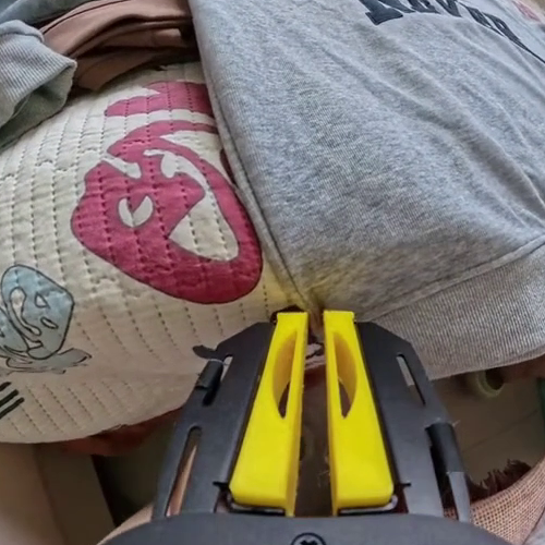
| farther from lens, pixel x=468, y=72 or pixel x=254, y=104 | pixel x=468, y=72 |
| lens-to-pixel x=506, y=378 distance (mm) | 662 |
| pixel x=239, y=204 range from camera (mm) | 198 |
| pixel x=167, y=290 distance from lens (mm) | 184 |
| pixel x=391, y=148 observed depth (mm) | 202 |
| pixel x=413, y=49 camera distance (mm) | 271 |
